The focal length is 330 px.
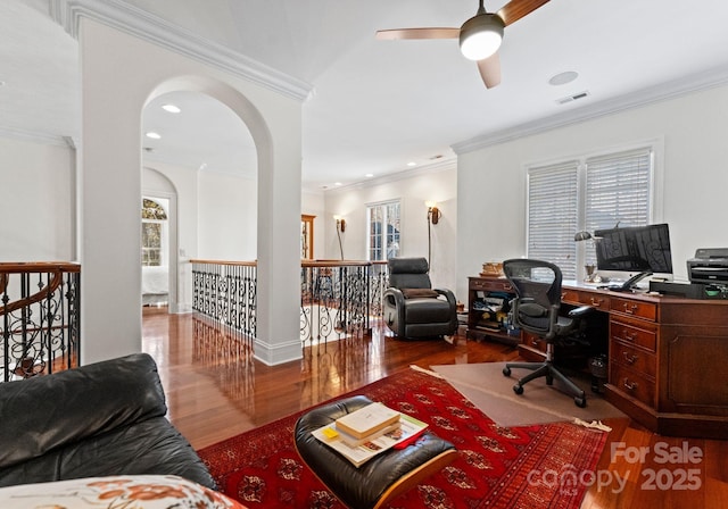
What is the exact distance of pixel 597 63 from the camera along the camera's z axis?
2982mm

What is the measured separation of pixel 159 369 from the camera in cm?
313

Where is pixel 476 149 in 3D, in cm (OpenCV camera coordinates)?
(174, -163, 504)

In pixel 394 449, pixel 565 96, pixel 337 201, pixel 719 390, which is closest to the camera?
pixel 394 449

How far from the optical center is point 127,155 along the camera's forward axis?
93.5 inches

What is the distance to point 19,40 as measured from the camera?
2615 millimetres

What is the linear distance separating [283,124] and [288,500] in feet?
10.2

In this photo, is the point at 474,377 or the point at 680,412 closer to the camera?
the point at 680,412

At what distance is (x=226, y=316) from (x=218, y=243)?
2531mm

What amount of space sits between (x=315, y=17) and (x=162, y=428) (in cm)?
275

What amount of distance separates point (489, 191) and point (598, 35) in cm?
242

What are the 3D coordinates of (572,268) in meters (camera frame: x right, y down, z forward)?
(2.62, 0.18, 4.07)

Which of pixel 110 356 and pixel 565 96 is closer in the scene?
pixel 110 356

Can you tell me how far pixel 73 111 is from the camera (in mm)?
4086

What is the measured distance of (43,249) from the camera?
4969 mm

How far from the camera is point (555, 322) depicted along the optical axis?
2.60 metres

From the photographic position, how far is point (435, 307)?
414 cm

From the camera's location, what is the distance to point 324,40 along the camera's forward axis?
2664mm

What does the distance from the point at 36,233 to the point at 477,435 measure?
648 cm

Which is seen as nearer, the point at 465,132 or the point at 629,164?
the point at 629,164

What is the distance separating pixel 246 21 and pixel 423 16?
4.39 ft

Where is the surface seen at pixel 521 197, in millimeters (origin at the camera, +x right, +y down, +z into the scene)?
(2200, -802, 4539)

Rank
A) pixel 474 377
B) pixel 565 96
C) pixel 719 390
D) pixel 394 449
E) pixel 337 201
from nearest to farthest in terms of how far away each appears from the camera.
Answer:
1. pixel 394 449
2. pixel 719 390
3. pixel 474 377
4. pixel 565 96
5. pixel 337 201
